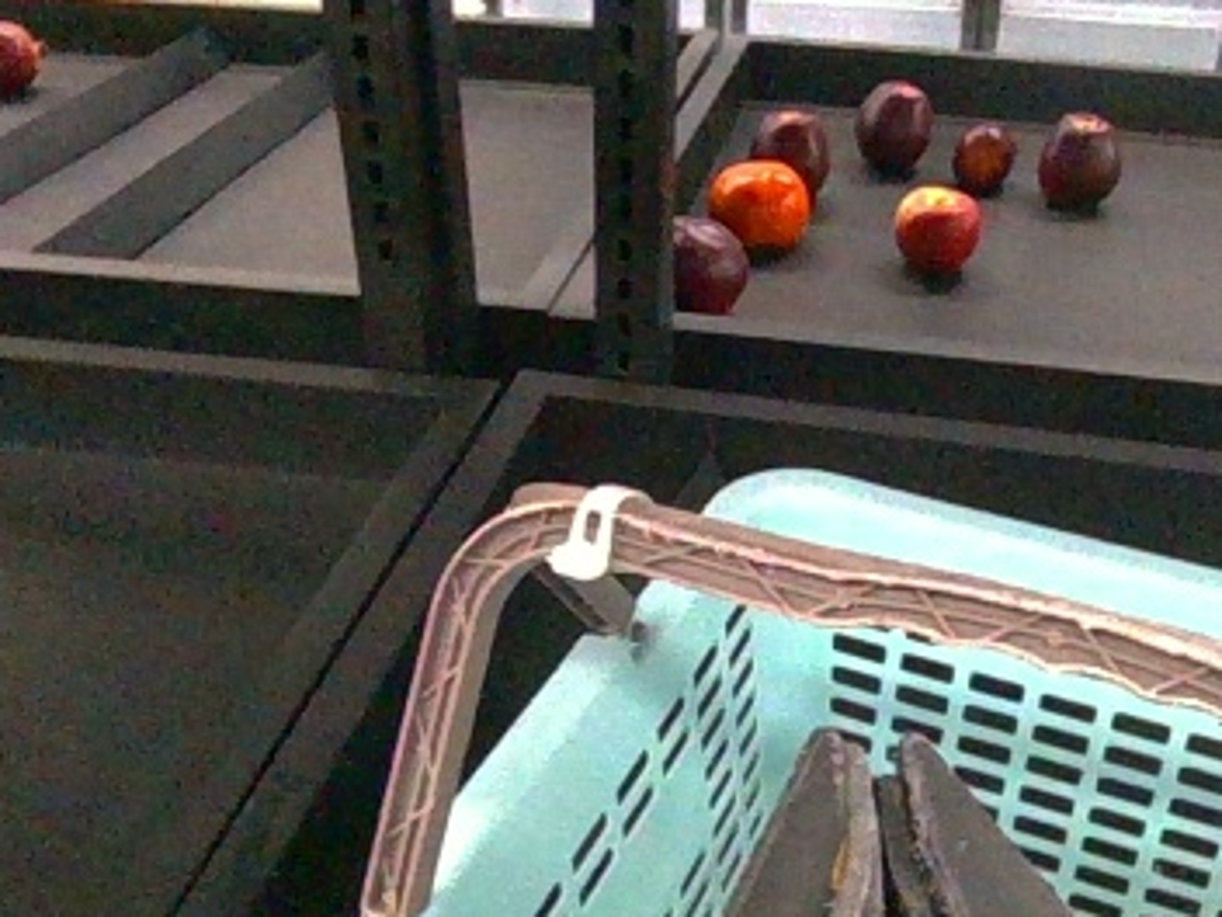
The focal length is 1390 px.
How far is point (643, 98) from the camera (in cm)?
77.3
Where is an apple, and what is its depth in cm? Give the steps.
Location: (935, 220)
Endpoints: (937, 185), (937, 276)
Apparent size = 276 - 185 = 91 px
Real size: about 8.1 cm
Distance from the camera = focal length * real size / apparent size = 1390 * 8.1 / 91 = 123.7 cm
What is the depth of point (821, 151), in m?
1.335
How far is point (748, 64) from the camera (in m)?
1.586
